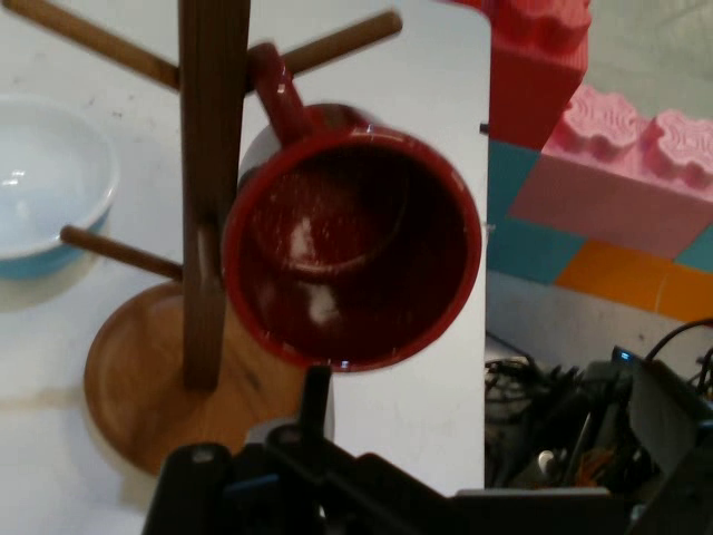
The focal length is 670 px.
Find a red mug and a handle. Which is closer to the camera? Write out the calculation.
Red mug: pixel (352, 239), depth: about 34.0 cm
Handle: pixel (269, 75), depth: about 24.2 cm
Comparison: 24.2 < 34.0
Closer: handle
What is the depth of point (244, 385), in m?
0.46
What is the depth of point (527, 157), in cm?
103.7
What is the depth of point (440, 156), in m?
0.24
